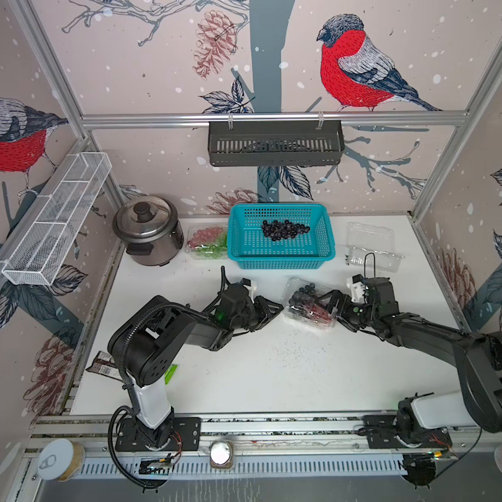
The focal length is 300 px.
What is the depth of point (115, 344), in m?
0.50
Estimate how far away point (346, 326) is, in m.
0.85
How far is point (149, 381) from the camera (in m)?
0.48
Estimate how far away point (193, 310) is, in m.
0.60
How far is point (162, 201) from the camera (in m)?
1.03
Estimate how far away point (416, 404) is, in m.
0.64
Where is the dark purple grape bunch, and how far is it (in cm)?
(276, 230), 114.6 cm
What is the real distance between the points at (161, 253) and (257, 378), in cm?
53.4
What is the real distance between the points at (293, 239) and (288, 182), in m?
0.22
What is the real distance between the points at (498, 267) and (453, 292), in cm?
25.7
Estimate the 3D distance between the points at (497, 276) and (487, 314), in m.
0.13
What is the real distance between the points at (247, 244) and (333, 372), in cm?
52.9
